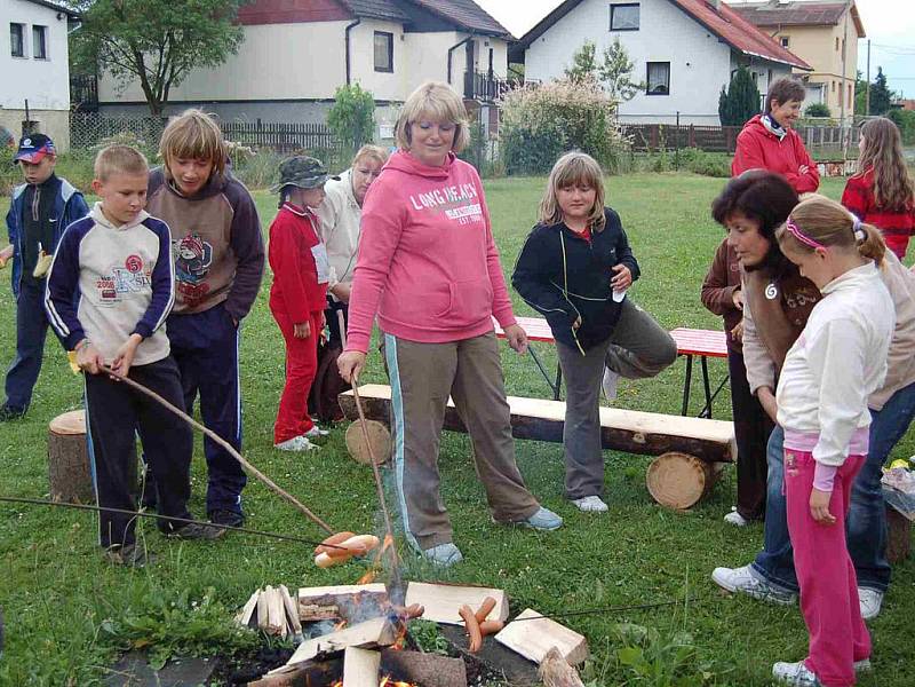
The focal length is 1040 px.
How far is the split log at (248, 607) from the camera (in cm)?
388.5
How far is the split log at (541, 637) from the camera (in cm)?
375.2
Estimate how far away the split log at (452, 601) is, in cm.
403.1
